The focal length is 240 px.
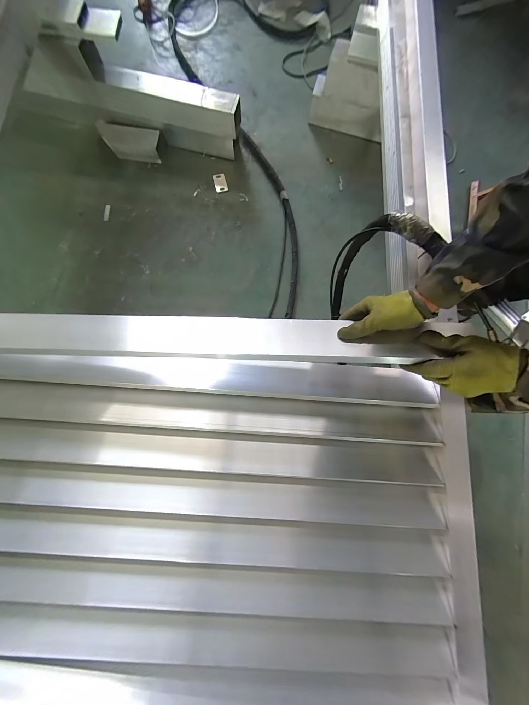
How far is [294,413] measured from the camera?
0.507 metres

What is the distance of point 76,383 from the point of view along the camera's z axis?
50.3 centimetres

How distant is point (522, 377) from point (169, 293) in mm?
1085

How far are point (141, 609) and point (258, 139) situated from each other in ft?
5.328

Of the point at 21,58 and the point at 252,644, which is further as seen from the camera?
the point at 21,58

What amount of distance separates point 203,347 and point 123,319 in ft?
0.547

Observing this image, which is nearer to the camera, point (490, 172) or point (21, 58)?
point (21, 58)

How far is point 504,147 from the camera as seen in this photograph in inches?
47.28

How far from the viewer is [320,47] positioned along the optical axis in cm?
126.8

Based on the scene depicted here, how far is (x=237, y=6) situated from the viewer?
4.158 feet

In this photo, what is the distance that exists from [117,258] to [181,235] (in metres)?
0.275

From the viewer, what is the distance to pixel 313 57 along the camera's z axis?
1250 millimetres

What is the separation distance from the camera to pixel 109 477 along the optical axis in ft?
1.558

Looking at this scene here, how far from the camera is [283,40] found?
1.292 m

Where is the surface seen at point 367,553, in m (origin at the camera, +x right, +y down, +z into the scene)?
(0.192, 0.375, 0.456)

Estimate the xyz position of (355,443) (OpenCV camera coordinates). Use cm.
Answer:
(18.7, 18.7, 50.5)

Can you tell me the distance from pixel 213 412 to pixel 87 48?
4.325 feet

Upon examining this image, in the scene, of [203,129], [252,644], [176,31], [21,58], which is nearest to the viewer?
[252,644]

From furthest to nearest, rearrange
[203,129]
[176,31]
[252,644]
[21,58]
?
1. [176,31]
2. [203,129]
3. [21,58]
4. [252,644]

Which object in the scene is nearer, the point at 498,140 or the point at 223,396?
the point at 223,396

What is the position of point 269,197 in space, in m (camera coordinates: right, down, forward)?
(0.024, -0.714, 1.122)

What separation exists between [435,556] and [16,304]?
1.525 m

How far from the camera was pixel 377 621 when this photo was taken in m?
0.431
